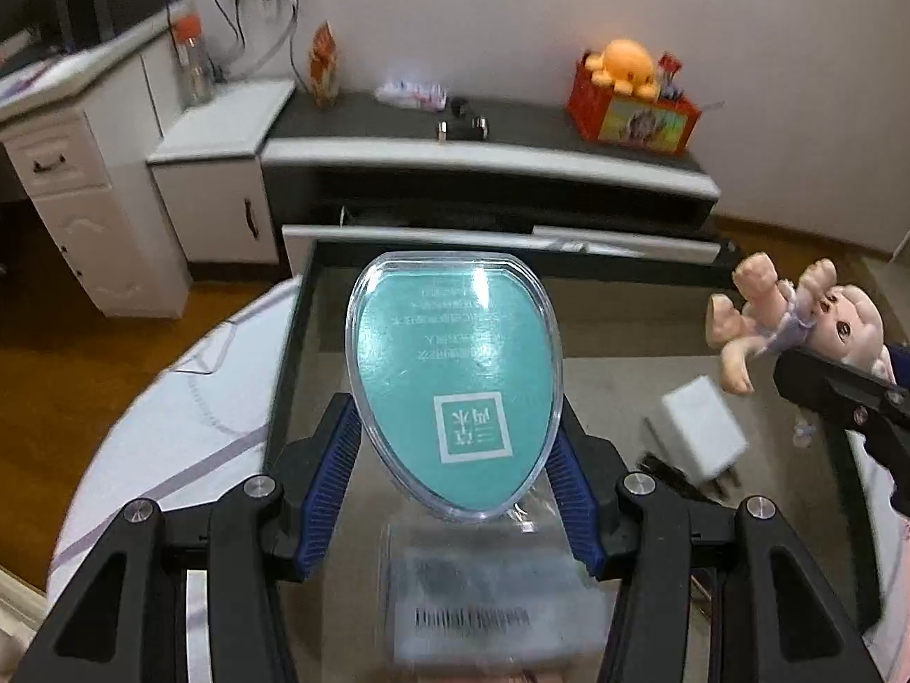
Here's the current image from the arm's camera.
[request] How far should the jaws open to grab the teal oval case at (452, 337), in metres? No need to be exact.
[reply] About 0.05 metres.
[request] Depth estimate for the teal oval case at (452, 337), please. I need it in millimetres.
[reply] About 101 millimetres.
